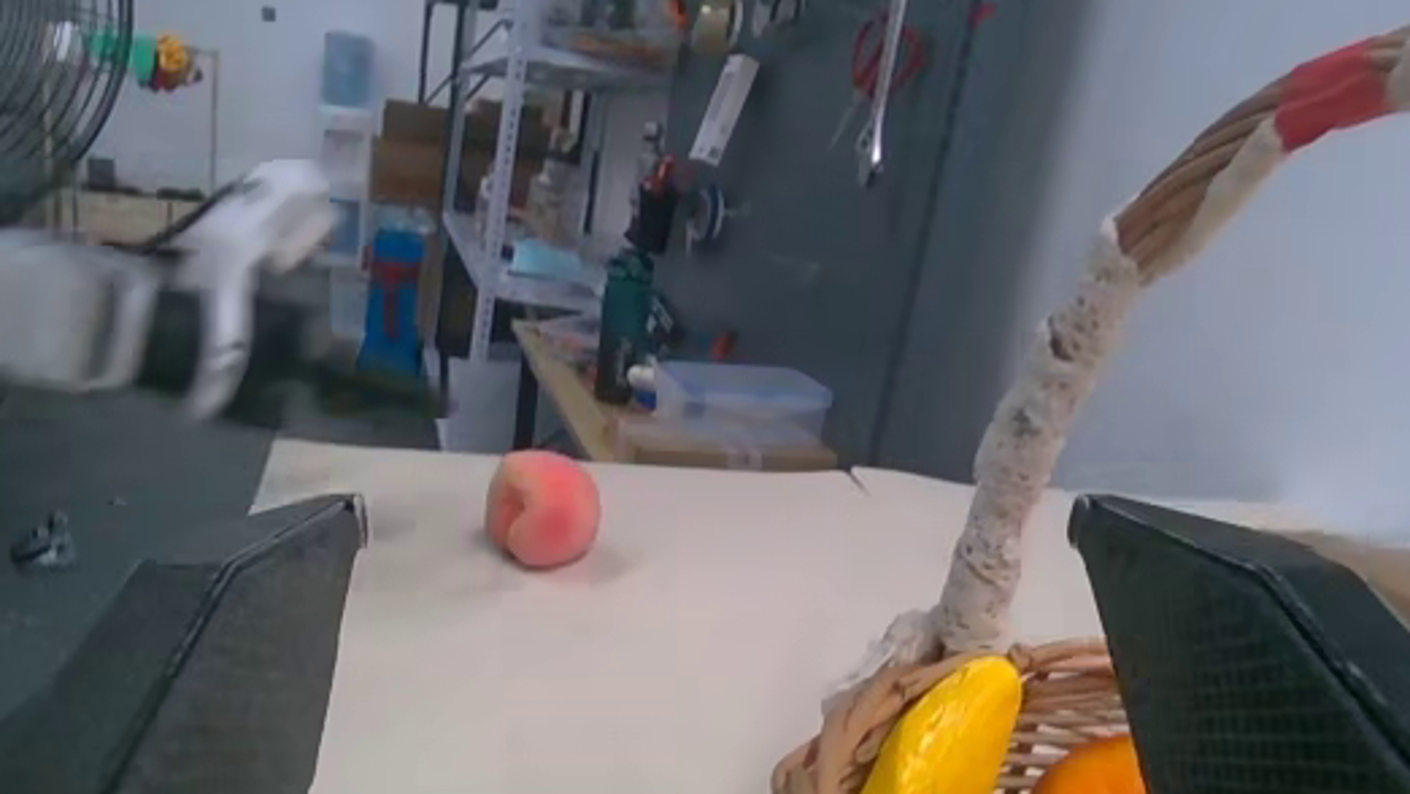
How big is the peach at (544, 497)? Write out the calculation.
Real size: about 6.0 cm
Edges: (536, 568), (550, 452)
Apparent size = sqrt((550 - 536)^2 + (568 - 452)^2) = 117 px
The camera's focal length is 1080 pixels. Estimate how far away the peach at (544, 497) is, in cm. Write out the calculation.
Depth = focal length * real size / apparent size = 1080 * 6.0 / 117 = 55.4 cm
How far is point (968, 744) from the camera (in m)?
0.245
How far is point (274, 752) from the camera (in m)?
0.077
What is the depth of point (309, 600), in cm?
8.6
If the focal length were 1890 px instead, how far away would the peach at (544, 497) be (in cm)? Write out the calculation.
Depth = focal length * real size / apparent size = 1890 * 6.0 / 117 = 96.9 cm
